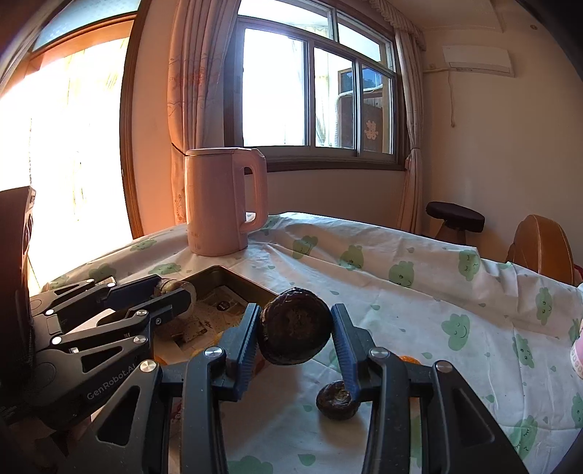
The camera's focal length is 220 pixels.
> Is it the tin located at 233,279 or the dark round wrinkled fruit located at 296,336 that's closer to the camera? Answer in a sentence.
The tin located at 233,279 and the dark round wrinkled fruit located at 296,336 differ in depth, and the closer of them is the dark round wrinkled fruit.
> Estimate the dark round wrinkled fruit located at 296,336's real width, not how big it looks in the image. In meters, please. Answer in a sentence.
Side to side, the width of the dark round wrinkled fruit located at 296,336 is about 0.041 meters.
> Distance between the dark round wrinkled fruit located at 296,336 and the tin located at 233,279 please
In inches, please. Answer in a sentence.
The 3D distance between the dark round wrinkled fruit located at 296,336 and the tin located at 233,279 comes to 8.4 inches.
